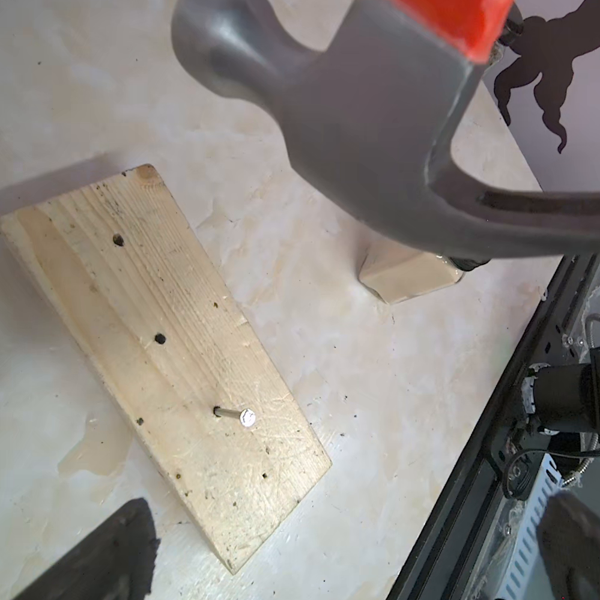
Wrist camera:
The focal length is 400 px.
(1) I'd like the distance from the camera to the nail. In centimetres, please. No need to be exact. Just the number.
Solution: 22
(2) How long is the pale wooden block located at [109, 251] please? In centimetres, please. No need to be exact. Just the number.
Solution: 20
